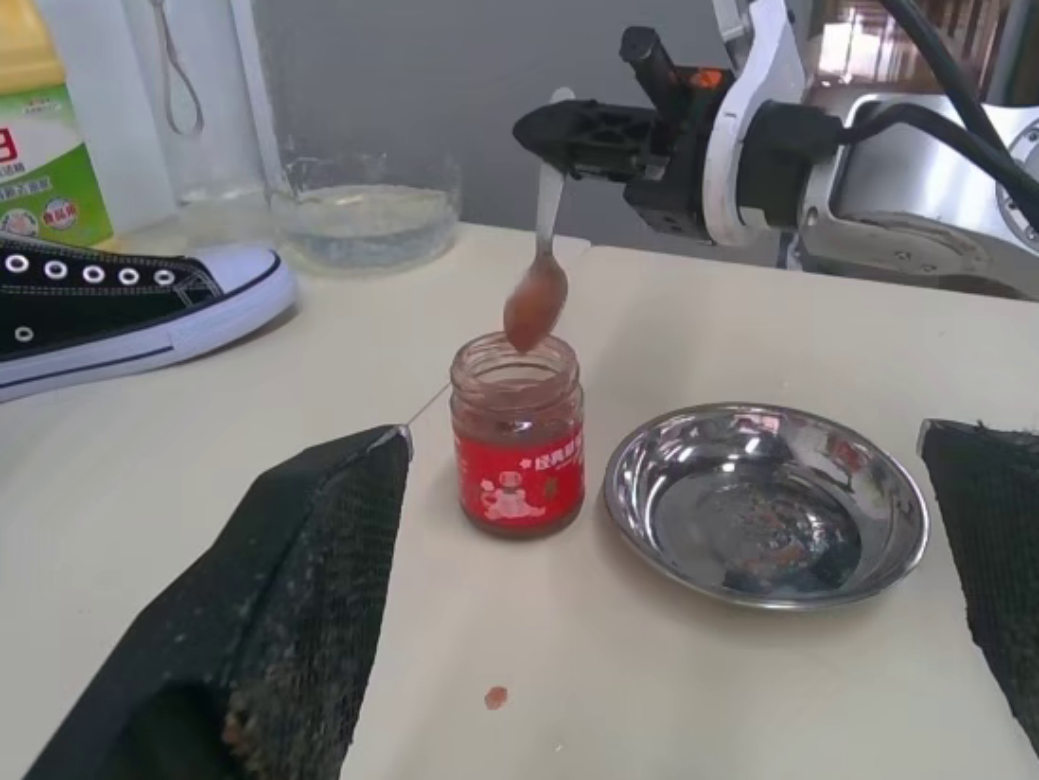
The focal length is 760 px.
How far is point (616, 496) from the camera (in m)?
0.338
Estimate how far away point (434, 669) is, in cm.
28.2
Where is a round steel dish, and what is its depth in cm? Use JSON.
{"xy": [771, 508], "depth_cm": 35.6}
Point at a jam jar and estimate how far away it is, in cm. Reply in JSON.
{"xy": [519, 400], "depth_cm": 30.7}
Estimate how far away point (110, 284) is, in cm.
45.5
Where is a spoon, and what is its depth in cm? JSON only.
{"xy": [536, 301], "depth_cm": 31.2}
